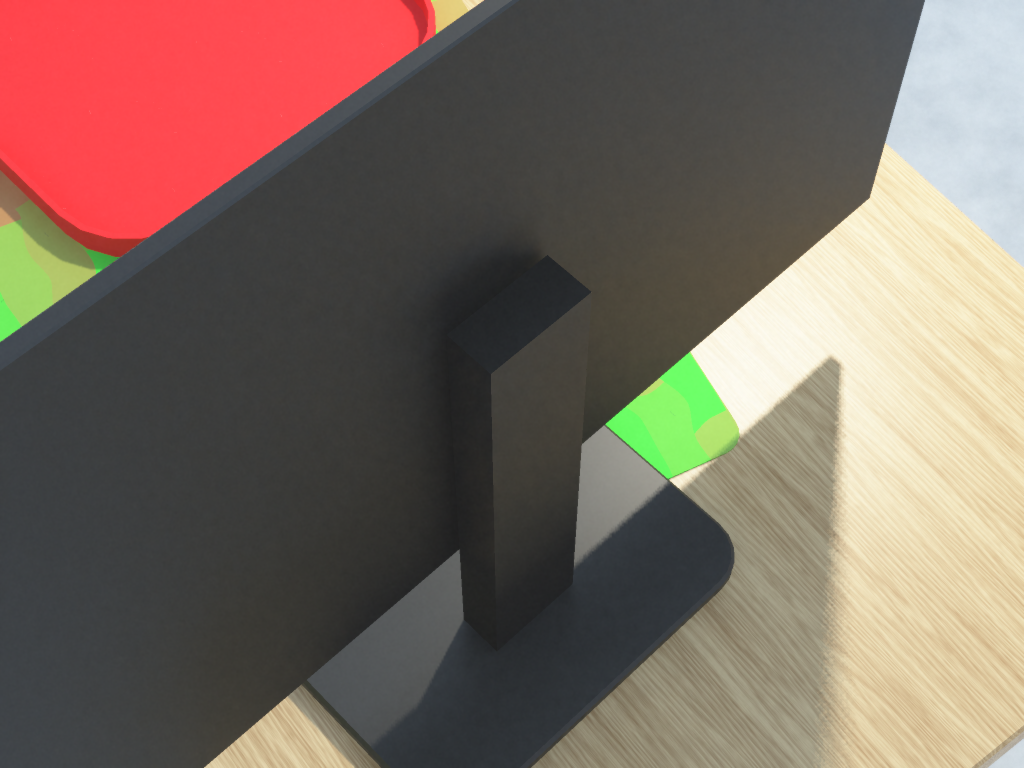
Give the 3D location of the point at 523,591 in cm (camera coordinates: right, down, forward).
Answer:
(0.6, 10.3, 87.3)

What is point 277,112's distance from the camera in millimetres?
1101

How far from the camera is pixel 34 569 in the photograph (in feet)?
1.891

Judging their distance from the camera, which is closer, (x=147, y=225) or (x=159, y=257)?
(x=159, y=257)

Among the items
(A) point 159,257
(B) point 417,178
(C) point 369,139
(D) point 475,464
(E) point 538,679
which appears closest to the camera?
(A) point 159,257

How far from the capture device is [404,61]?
55.3 centimetres

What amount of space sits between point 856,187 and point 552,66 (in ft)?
1.185

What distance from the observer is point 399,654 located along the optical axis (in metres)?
0.903

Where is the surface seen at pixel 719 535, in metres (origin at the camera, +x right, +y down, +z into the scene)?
(0.111, 0.081, 0.939)

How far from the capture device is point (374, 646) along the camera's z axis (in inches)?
35.65

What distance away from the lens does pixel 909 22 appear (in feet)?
2.733

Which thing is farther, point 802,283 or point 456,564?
point 802,283

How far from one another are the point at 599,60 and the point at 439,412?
0.171 m

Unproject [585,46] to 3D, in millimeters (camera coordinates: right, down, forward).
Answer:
(26, -119, 620)

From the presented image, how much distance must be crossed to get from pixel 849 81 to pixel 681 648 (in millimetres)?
303

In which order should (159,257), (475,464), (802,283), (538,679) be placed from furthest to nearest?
(802,283)
(538,679)
(475,464)
(159,257)

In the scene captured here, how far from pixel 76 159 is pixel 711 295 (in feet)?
1.415

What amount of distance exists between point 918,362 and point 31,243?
1.730ft

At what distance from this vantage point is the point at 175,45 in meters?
1.131

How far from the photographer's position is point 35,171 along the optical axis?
1.077 metres

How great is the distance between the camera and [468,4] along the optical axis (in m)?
1.155

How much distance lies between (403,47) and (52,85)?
0.733 feet

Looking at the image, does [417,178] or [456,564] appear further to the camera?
[456,564]
